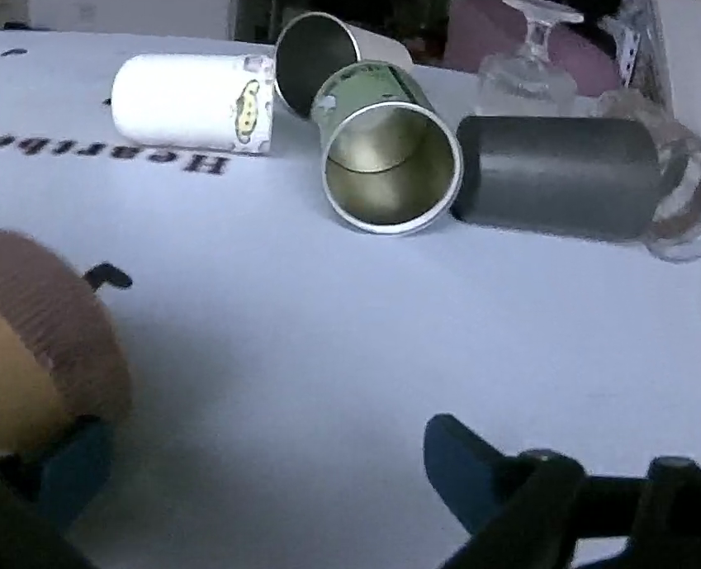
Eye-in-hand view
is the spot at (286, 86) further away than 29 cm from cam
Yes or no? yes
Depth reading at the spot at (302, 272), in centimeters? approx. 27.9 cm
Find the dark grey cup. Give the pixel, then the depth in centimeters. (558, 178), 31.5 cm
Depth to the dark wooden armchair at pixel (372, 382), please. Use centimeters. no dark wooden armchair in view
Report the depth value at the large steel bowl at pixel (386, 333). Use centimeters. large steel bowl not visible
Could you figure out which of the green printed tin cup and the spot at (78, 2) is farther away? the spot at (78, 2)
